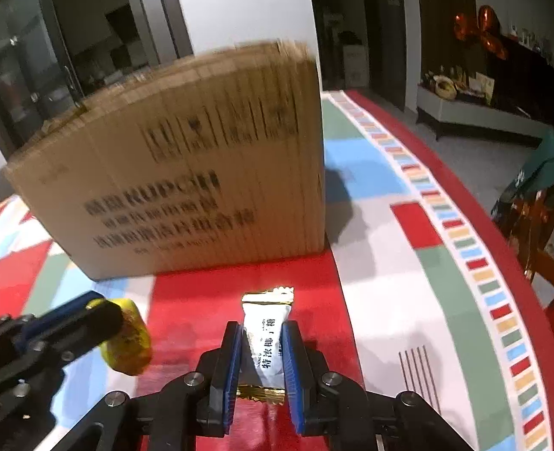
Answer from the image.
How much farther away does the spot at pixel 431,127 sit than the spot at pixel 279,371? In inches, please. Digits only. Answer: 72.1
Estimate how far the spot at pixel 105,82 lies from the spot at pixel 279,371 in the physical scene. In inches, please. Digits only. Answer: 142.3
What's the depth of the spot at pixel 235,118 in this frame? In inches, please. Digits only. Answer: 4.9
Where along the depth axis is the spot at pixel 105,82, counting from the camera? In inches, please. Digits only. Answer: 94.2
Depth-wise, the spot at pixel 133,371 or the spot at pixel 451,344: which comes first? Answer: spot at pixel 133,371
